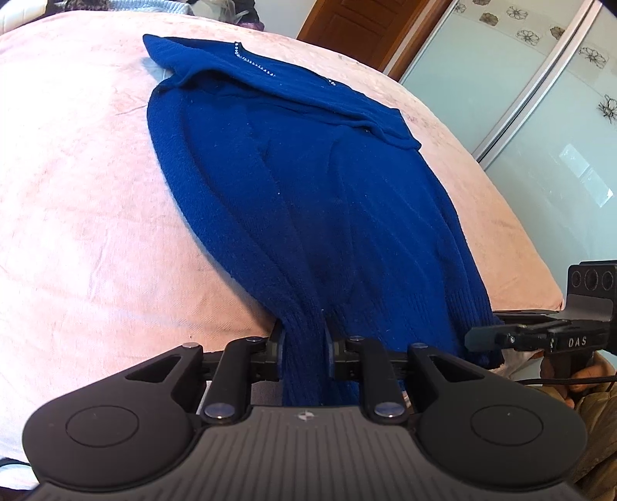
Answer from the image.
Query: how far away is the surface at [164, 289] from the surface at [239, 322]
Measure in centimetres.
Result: about 4.6 cm
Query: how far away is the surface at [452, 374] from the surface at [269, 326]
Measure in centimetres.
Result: about 10.8 cm
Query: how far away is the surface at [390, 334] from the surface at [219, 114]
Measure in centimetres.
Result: about 25.2 cm
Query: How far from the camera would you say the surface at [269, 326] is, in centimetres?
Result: about 16.1 cm
